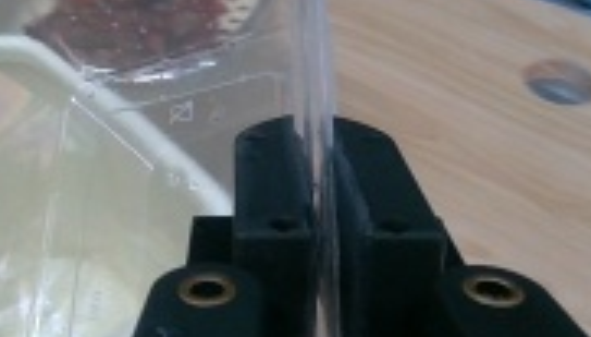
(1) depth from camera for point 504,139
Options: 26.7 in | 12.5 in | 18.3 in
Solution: 18.3 in
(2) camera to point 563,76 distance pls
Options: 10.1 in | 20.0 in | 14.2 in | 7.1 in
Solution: 20.0 in
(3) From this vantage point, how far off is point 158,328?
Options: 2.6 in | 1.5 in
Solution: 2.6 in
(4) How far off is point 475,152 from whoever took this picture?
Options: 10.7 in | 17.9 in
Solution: 17.9 in
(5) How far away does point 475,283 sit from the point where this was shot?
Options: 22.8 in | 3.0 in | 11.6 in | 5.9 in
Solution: 3.0 in
